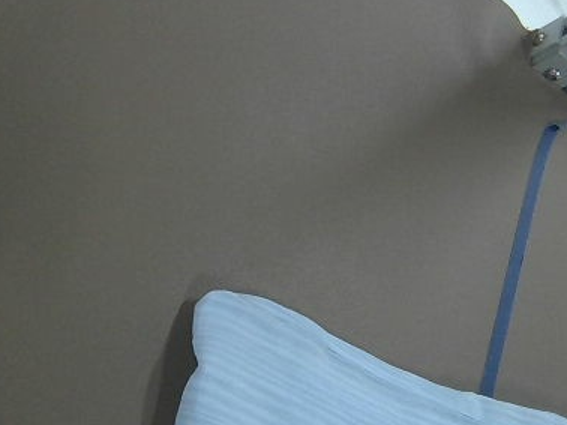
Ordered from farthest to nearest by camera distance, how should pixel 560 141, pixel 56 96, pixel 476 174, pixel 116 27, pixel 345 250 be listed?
pixel 560 141
pixel 476 174
pixel 345 250
pixel 116 27
pixel 56 96

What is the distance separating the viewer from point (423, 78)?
425 mm

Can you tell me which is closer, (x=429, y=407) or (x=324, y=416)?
(x=324, y=416)

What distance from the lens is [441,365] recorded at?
37.4cm

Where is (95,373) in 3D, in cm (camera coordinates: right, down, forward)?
(-7.6, 6.5, 27.5)

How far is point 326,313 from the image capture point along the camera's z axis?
34.3 cm

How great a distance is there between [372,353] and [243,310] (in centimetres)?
7.5

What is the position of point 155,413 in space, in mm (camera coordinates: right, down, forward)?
(-53, 83, 285)

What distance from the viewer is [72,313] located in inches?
10.91

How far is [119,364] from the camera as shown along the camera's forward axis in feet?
0.93

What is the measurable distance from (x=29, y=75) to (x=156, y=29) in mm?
70

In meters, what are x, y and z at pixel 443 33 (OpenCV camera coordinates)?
(0.099, -0.111, 0.446)

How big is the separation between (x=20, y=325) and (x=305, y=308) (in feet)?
0.44

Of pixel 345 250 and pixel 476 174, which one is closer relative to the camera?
pixel 345 250

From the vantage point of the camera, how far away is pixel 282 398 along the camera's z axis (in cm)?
31.7

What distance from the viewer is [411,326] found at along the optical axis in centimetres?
37.0

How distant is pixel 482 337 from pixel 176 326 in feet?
0.60

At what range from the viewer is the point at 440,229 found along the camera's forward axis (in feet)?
1.31

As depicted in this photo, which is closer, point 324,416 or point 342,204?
point 324,416

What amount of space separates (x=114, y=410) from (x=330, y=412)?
0.10 m

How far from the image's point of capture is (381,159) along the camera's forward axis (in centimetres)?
39.0

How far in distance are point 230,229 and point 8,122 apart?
0.11m

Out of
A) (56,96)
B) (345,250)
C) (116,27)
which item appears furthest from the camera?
(345,250)
